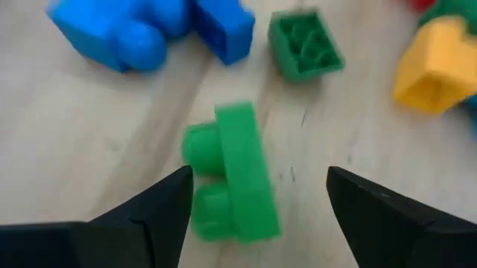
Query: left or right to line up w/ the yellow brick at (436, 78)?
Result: Right.
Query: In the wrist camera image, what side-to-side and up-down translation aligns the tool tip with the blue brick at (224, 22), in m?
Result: Left by 0.020 m, then up by 0.068 m.
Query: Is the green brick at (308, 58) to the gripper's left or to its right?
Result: Right.
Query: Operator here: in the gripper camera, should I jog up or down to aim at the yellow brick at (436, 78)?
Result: Up.
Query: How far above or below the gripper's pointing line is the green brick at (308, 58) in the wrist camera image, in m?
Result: Up by 0.048 m.
